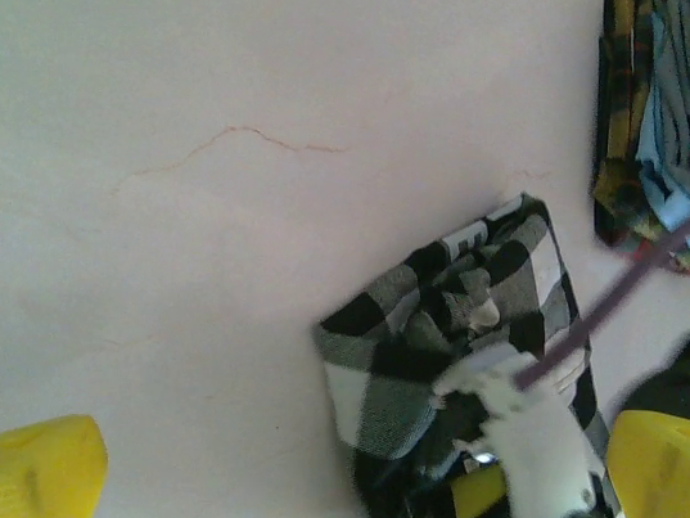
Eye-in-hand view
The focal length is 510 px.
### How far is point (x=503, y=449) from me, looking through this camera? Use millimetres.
204 millimetres.

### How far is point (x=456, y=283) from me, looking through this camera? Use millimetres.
301 millimetres.

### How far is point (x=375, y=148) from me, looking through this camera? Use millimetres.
302 millimetres.

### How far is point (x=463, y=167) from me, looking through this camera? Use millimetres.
354 millimetres.

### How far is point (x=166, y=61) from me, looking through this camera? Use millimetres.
223 millimetres.

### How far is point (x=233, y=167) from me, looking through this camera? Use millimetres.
243 millimetres.

